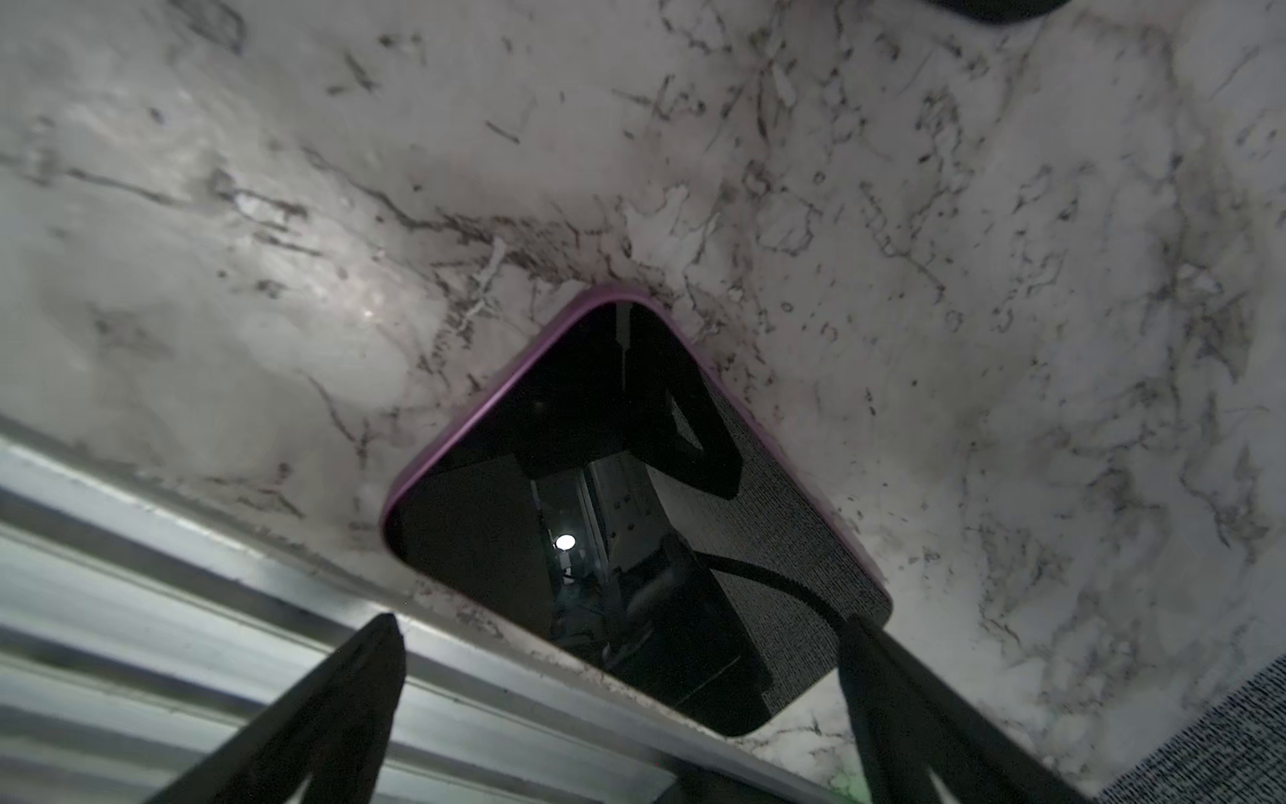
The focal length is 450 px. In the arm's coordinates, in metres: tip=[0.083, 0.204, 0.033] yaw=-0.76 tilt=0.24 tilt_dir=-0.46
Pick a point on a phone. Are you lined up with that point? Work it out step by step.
Phone: at (605, 481)
Where the gripper would land: (603, 579)
Error right in the picture ≈ 0.001 m
Error up in the picture ≈ 0.028 m
Picture right, in the arm's axes = (cos(yaw), sin(yaw)) = (cos(-0.76), sin(-0.76)) = (0.725, -0.689)
Picture up, in the arm's axes = (-sin(yaw), cos(yaw)) = (0.689, 0.725)
Move = error right × picture right + error up × picture up = 0.001 × (0.725, -0.689) + 0.028 × (0.689, 0.725) = (0.020, 0.020) m
Target = tip + move = (0.083, 0.204) + (0.020, 0.020) = (0.103, 0.224) m
Length of the move = √(0.020² + 0.020²) = 0.028 m
Lined up (within 0.02 m)? 0.028 ≥ 0.02, so no
